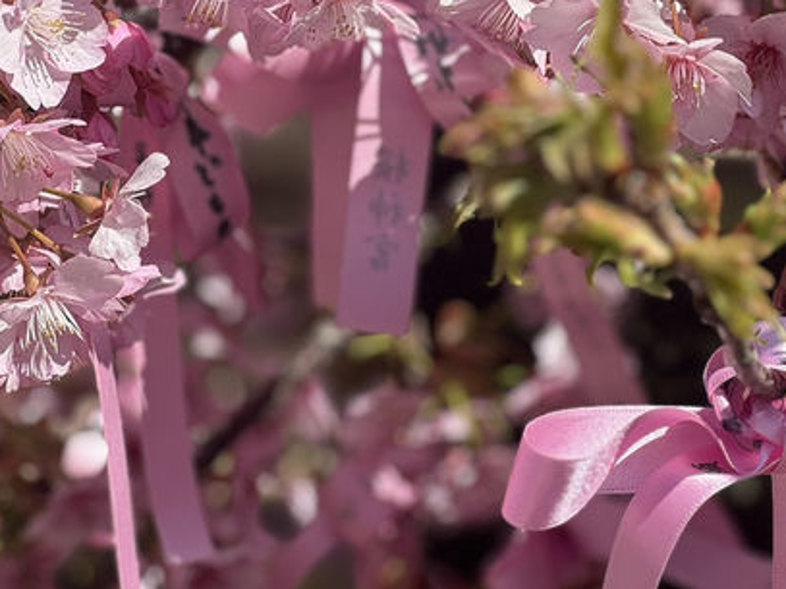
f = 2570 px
Prompt: How far from the camera would you say the pink ribbon near 163,379 is? Reply in plain English.
Response: I'd estimate 656 mm.

Prompt: distance from the pink ribbon strip hanging near 124,514 to the pink ribbon near 163,379? Reply in plain English.
Response: It comes to 59 mm.

Prompt: Report the depth value at the pink ribbon strip hanging near 124,514. Reply in plain English.
Response: About 601 mm from the camera.

